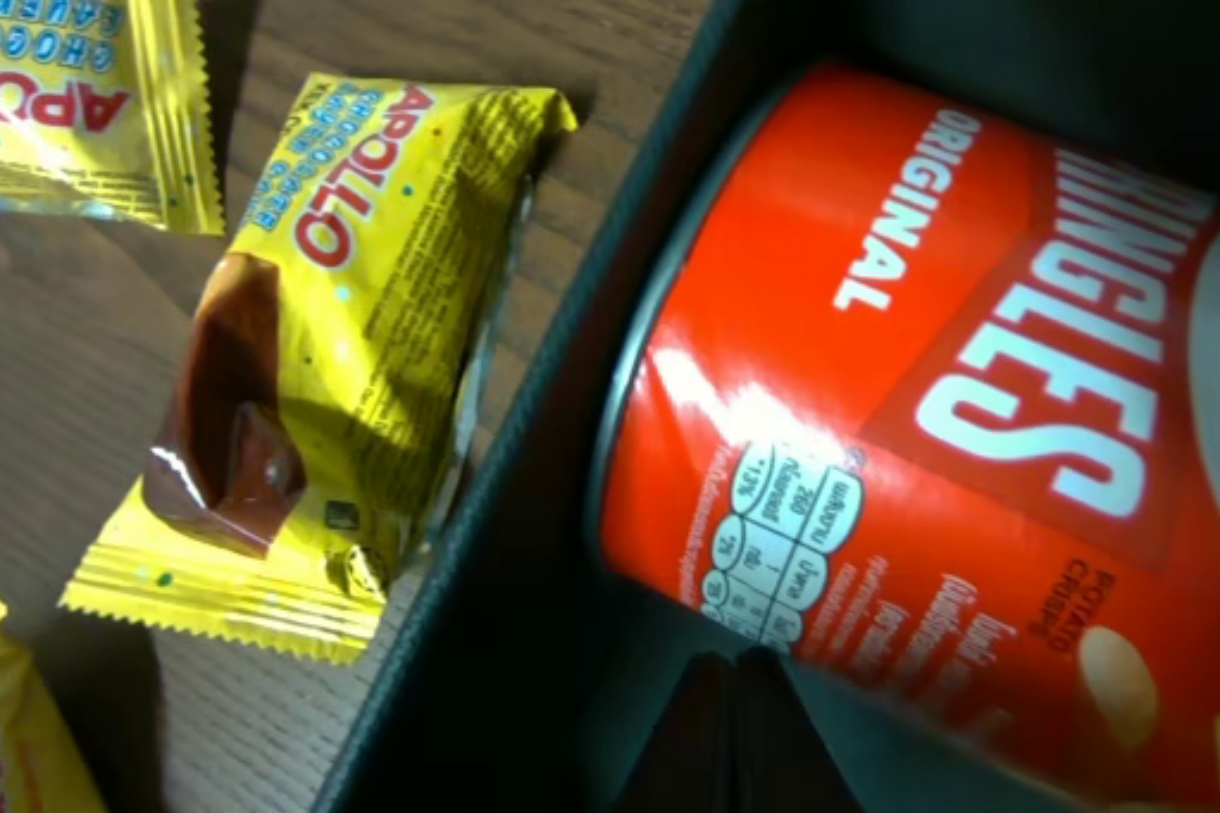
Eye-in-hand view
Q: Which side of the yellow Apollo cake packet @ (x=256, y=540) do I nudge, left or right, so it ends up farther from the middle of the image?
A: right
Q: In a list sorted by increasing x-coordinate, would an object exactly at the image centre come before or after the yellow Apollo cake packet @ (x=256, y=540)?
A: after
